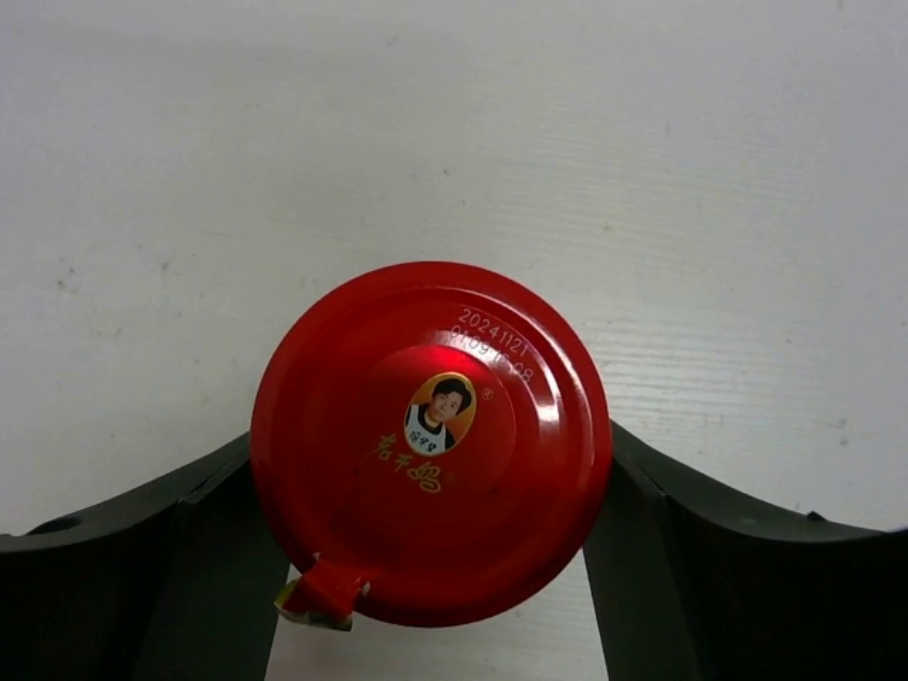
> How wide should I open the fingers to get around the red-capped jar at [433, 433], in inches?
Maybe 2.6 inches.
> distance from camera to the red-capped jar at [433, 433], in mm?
About 97 millimeters.
